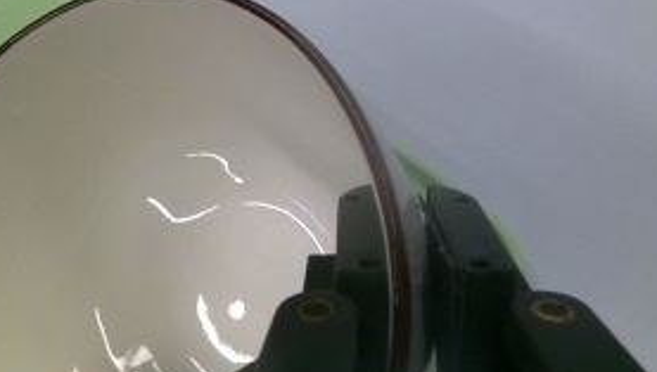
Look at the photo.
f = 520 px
**The surface at (x=651, y=342) and the surface at (x=110, y=74): which is further from the camera? Return JSON.**
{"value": "surface at (x=651, y=342)"}

**Quick one: the surface at (x=60, y=259) or the surface at (x=359, y=48), which is farther out from the camera? Return JSON.**
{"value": "surface at (x=359, y=48)"}

**Which one is deeper in the image, the surface at (x=594, y=15) or the surface at (x=297, y=309)? Return JSON.**
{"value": "surface at (x=594, y=15)"}

**For this image, determine the depth of the surface at (x=423, y=110). In cm, please. Return JSON.**
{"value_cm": 22.7}

**what is distance between the surface at (x=423, y=110) and the surface at (x=651, y=342)
In cm, please. Return JSON.**
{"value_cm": 12.5}

